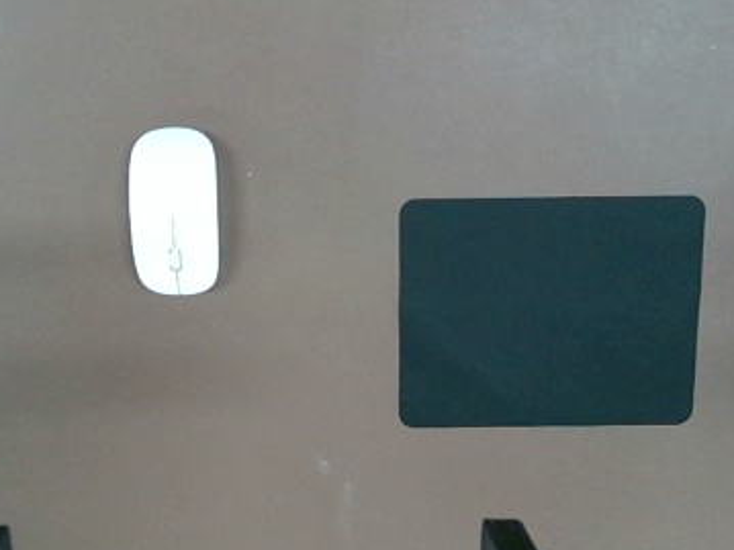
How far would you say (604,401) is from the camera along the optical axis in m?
0.576

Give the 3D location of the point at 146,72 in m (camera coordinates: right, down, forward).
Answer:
(-0.146, -0.134, 0.508)

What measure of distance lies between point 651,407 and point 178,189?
362mm

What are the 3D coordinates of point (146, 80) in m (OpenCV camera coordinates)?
(-0.146, -0.129, 0.509)

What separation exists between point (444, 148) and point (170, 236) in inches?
7.56

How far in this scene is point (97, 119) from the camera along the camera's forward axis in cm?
51.3

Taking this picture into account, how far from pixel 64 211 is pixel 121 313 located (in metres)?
0.080

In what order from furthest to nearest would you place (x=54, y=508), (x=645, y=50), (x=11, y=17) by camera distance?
(x=54, y=508)
(x=645, y=50)
(x=11, y=17)

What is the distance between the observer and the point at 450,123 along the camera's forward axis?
0.529 metres

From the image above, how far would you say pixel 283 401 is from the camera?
0.561 m

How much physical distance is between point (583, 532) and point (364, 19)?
396 millimetres

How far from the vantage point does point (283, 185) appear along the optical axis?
1.739 ft

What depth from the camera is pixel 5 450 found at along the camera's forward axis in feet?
1.823

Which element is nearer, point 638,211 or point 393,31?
point 393,31

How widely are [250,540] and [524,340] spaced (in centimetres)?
24.5

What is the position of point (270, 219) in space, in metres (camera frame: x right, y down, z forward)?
(-0.066, -0.038, 0.535)

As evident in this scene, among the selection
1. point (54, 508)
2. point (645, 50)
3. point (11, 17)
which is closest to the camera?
point (11, 17)

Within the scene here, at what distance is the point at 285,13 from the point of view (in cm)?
50.7

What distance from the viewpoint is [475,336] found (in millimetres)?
560

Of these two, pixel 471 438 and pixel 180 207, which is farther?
pixel 471 438

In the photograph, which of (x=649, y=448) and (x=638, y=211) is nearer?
(x=638, y=211)

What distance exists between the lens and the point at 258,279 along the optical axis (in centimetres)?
54.2

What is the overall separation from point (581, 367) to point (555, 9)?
9.59 inches
